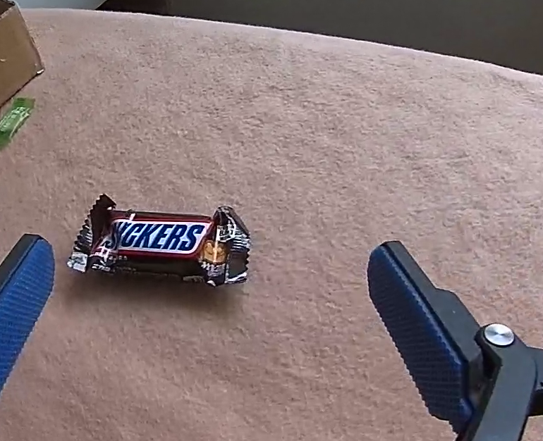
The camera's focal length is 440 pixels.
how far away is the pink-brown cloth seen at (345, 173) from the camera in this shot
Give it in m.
0.218

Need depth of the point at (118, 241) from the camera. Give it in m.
0.187

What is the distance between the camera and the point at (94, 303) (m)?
0.189

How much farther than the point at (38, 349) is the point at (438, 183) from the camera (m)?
0.033

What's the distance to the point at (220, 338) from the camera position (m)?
0.178

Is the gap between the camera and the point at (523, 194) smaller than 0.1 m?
No.

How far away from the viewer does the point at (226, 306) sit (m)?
0.186

